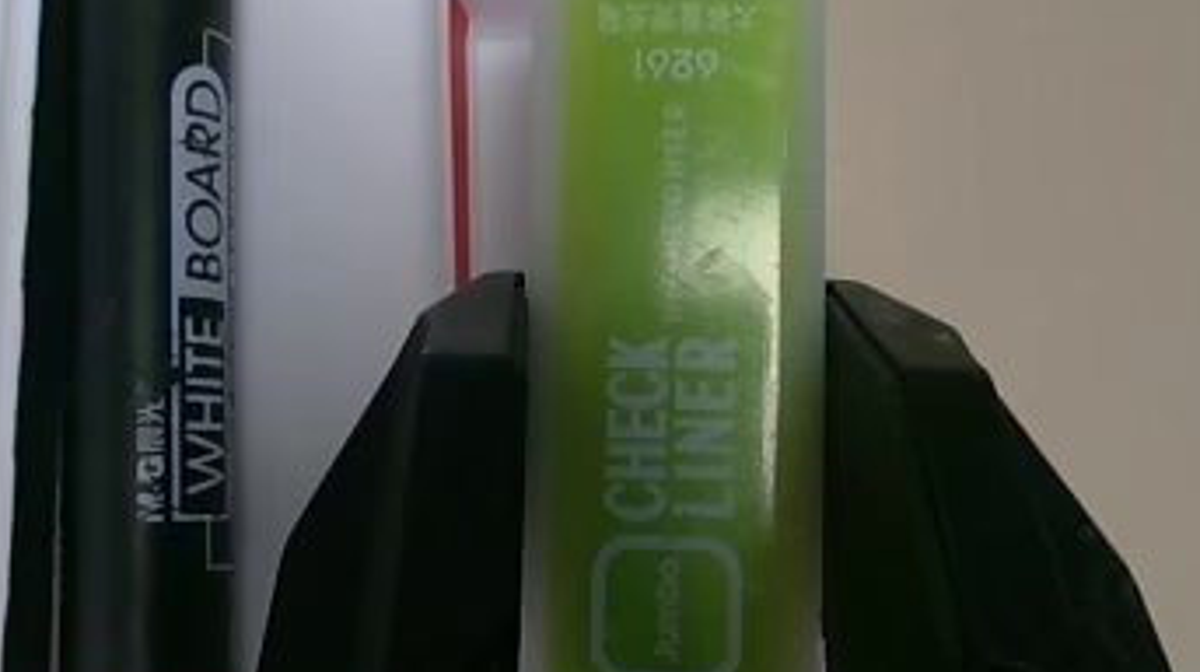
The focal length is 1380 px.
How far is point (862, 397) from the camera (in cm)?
10.2
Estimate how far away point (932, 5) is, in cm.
16.2
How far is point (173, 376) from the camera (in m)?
0.147
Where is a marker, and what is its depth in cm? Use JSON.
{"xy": [145, 603], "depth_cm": 14.1}
